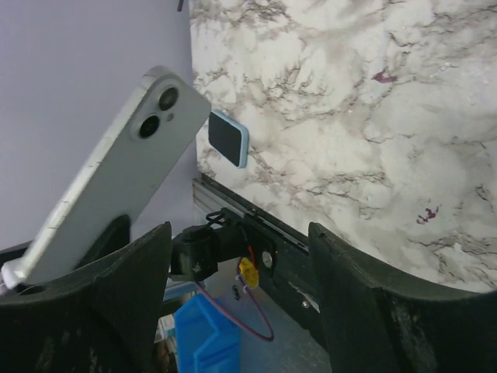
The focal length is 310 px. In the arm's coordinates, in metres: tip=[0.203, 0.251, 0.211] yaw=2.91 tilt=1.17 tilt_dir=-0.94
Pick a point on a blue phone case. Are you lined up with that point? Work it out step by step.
Blue phone case: at (244, 147)
Where the gripper would land if lowered straight down: (460, 182)
Gap right in the image ≈ -0.345 m
Gap up in the image ≈ 0.004 m
Image right, in the arm's axes = (cos(yaw), sin(yaw)) = (cos(2.91), sin(2.91)) = (-0.973, 0.230)
Image up, in the arm's axes = (-sin(yaw), cos(yaw)) = (-0.230, -0.973)
Move = gap right × image right + gap up × image up = -0.345 × (-0.973, 0.230) + 0.004 × (-0.230, -0.973) = (0.335, -0.083) m
New position = tip + move = (0.203, 0.251) + (0.335, -0.083) = (0.538, 0.168) m
Distance to move = √(0.335² + (-0.083)²) = 0.345 m
Lined up (within 0.02 m)? 0.345 ≥ 0.02, so no
